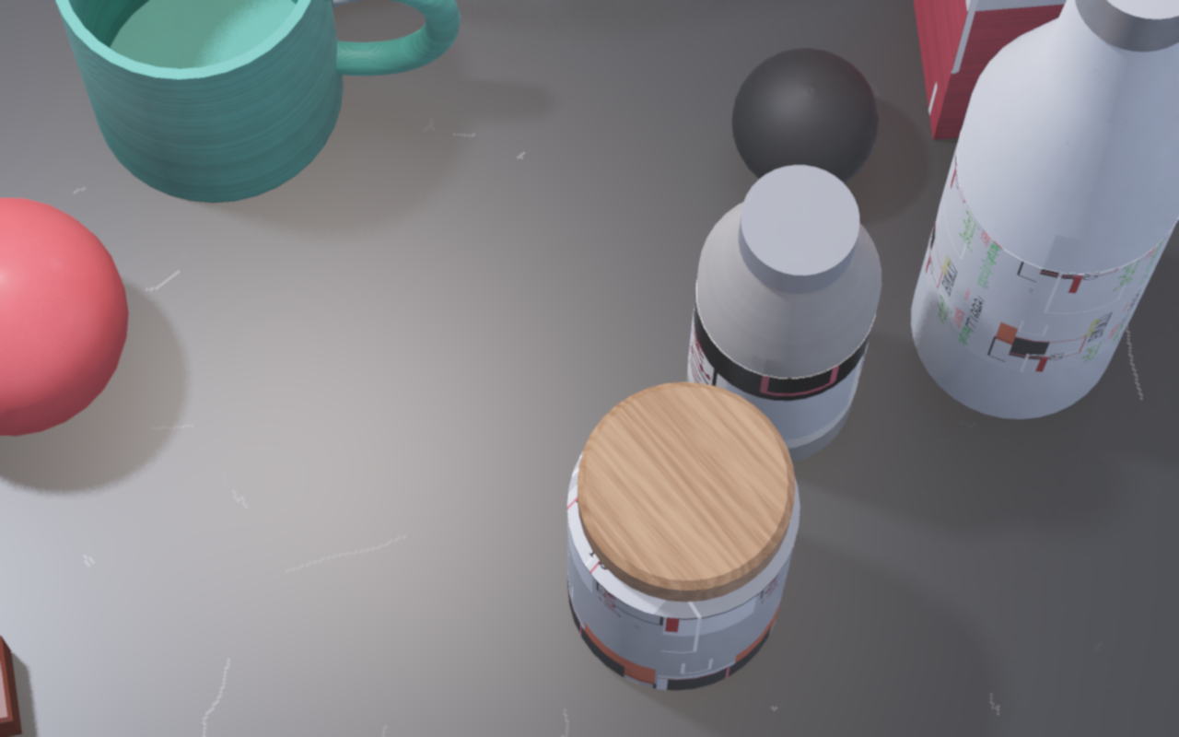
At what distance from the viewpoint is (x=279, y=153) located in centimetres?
90.9

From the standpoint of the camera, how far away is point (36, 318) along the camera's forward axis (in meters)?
0.848

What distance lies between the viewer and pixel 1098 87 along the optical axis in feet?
2.397

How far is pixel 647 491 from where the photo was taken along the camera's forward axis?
2.594ft

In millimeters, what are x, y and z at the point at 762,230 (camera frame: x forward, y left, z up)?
(789, -43, 35)

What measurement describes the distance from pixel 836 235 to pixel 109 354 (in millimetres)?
213

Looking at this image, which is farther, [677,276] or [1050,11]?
[677,276]

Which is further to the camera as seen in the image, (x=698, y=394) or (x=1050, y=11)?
(x=1050, y=11)

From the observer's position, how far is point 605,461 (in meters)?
0.793

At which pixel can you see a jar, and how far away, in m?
[680,535], 0.787 m

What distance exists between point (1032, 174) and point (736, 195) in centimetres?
17.5

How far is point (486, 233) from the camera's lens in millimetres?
925

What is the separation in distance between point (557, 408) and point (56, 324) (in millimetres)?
148

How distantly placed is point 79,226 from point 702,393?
0.192 m

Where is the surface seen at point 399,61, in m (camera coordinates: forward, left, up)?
(0.914, 0.055, 0.090)

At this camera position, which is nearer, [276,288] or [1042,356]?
[1042,356]

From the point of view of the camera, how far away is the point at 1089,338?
2.783 feet

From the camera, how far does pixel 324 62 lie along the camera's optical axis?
895 millimetres
